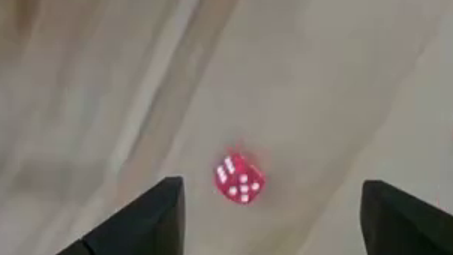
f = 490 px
### To pick up the red die, how wide is it across?
2.1 cm

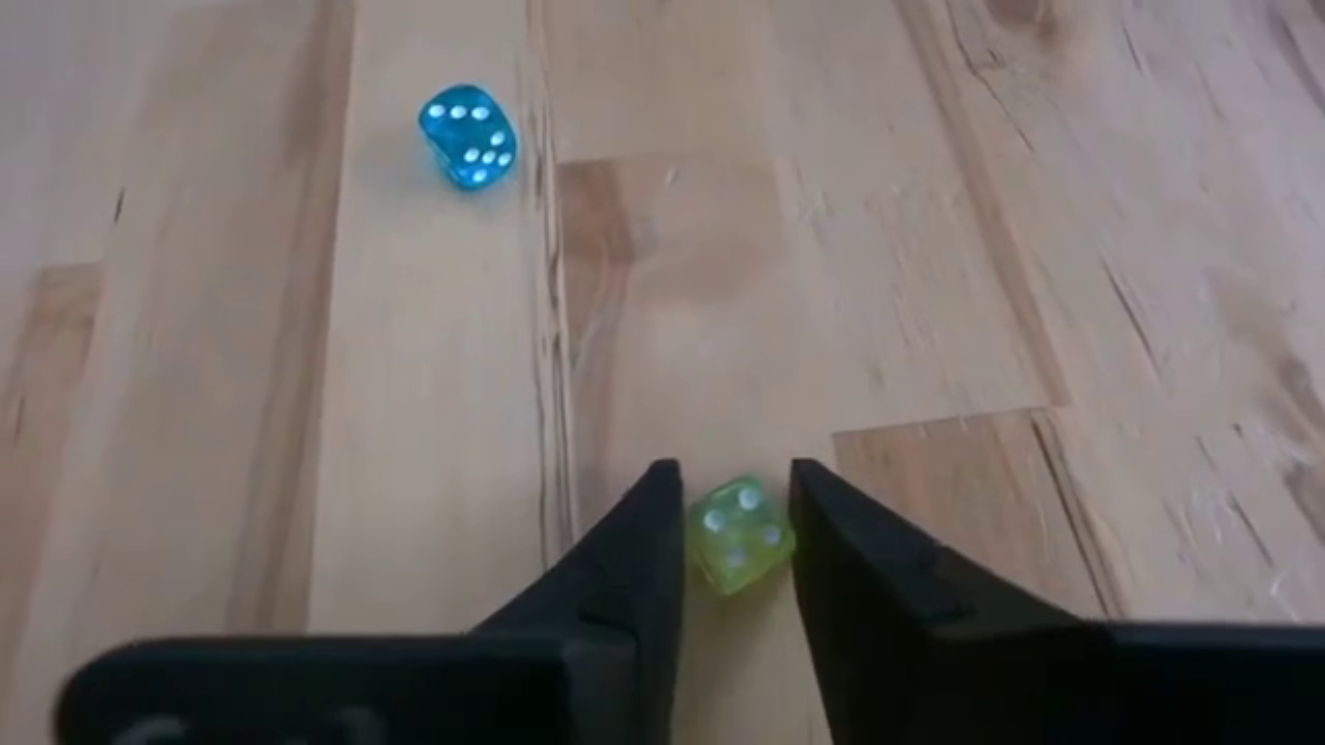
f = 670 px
### To pick up the blue die located at (466, 137), how wide is it across?
1.3 cm

